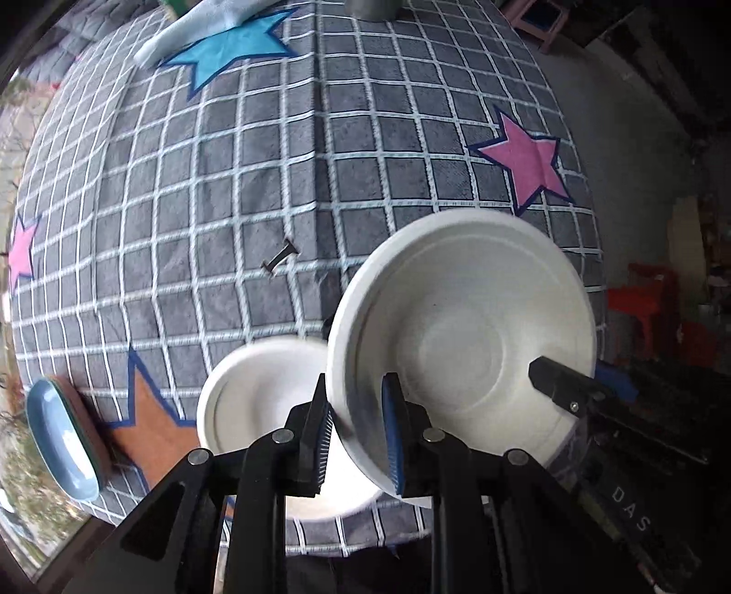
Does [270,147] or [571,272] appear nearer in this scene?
[571,272]

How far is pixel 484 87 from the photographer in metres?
0.204

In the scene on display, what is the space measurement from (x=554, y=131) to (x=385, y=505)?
0.427 m

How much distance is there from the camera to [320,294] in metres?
0.195

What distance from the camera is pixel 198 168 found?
182 mm

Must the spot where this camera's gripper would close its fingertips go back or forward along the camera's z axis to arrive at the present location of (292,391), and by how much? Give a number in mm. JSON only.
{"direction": "forward", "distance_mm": 59}

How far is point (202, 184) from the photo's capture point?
0.183 m

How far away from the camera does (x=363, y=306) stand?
0.361 ft

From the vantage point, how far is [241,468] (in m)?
0.065

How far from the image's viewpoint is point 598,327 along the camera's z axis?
8.82 inches

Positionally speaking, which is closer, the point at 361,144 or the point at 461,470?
the point at 461,470

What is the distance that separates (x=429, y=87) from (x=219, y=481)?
0.313 metres

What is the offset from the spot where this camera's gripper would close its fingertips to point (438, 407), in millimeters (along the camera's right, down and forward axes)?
(43, 17, 12)

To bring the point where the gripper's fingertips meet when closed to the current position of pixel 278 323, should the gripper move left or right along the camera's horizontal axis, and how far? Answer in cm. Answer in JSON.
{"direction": "left", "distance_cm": 5.7}

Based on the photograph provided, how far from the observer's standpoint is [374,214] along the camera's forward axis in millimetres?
198

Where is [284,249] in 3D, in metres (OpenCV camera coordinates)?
(-0.053, -0.044, 0.191)

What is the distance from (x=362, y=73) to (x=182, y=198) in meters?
0.195

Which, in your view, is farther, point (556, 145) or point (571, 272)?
point (556, 145)

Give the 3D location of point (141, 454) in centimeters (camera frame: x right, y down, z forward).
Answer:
(-20.8, 13.7, 18.2)

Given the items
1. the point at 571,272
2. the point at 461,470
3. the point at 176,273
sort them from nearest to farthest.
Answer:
the point at 461,470 → the point at 571,272 → the point at 176,273

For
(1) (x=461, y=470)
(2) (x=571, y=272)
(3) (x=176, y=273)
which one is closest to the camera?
(1) (x=461, y=470)

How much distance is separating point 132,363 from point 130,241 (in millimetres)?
104

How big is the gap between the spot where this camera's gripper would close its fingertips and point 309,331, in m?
0.076

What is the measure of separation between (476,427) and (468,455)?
3.23 inches

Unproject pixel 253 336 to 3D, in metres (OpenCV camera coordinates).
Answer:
(-0.076, 0.018, 0.192)

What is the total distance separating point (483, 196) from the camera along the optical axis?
0.207m

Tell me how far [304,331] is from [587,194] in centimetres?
33.3
